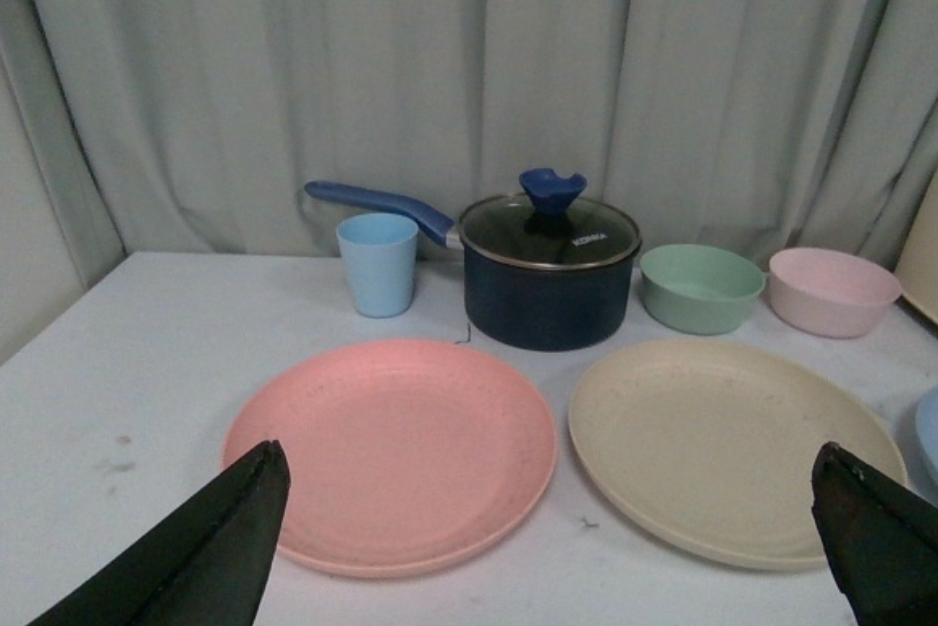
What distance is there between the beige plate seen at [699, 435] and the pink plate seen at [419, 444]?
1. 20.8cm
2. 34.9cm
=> 1.
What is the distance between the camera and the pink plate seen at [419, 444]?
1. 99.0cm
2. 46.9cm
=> 2.
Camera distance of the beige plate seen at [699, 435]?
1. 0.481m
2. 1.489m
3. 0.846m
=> 1.
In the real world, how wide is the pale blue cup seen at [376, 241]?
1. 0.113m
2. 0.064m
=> 2.
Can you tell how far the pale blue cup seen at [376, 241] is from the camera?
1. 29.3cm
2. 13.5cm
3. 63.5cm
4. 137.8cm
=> 3.
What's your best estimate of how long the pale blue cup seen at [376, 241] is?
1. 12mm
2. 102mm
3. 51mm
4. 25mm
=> 2.
